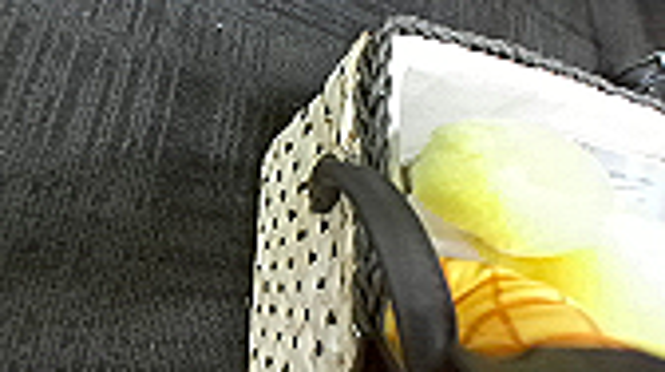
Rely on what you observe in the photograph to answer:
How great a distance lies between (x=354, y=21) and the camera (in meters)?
0.399

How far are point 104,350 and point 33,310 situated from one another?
0.048 metres

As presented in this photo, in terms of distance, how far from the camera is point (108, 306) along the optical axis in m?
0.234

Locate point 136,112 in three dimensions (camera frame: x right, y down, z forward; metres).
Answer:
(-0.147, -0.064, 0.272)

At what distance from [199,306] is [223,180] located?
3.91 inches

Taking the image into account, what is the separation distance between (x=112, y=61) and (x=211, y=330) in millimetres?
219

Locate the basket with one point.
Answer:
(294,263)

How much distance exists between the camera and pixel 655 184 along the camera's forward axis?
0.310m

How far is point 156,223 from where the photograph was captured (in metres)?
0.259

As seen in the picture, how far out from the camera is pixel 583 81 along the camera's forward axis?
0.232 metres

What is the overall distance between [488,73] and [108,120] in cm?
26.3

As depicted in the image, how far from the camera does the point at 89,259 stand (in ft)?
0.773

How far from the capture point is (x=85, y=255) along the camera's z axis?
0.235m

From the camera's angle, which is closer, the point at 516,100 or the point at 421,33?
the point at 421,33

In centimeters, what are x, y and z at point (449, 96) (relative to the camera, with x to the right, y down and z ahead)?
(7.6, -6.2, 22.2)

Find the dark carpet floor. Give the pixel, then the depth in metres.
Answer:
(120, 148), 0.261 metres

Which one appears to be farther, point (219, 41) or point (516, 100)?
point (219, 41)

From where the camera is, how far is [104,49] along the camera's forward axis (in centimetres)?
27.3

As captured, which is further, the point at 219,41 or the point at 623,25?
the point at 623,25

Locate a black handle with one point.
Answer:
(397, 247)
